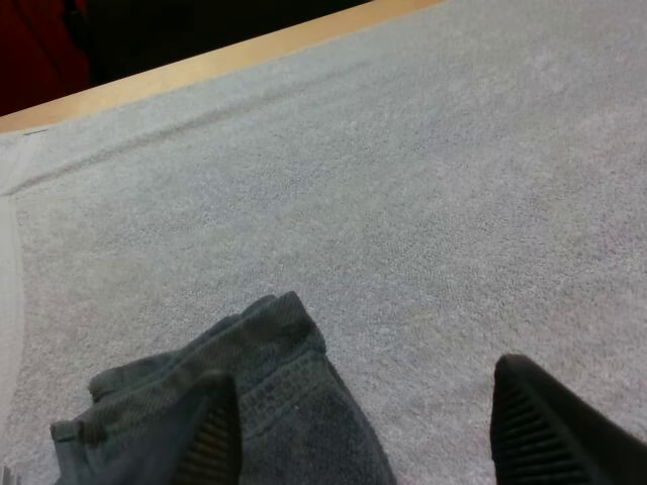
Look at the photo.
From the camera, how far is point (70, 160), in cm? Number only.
55.7
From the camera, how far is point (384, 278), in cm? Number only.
40.1
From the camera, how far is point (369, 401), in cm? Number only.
34.1
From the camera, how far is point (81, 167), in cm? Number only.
54.7
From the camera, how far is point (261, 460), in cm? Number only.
30.5
